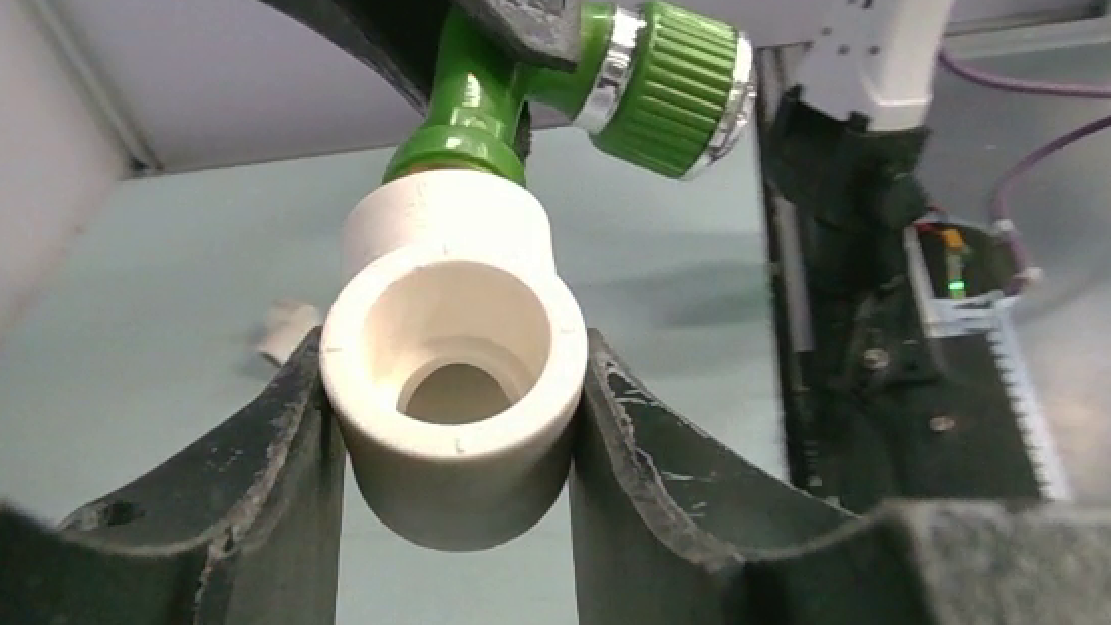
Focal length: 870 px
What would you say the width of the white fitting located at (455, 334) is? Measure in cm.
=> 3.3 centimeters
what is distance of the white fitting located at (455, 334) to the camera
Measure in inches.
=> 4.9 inches
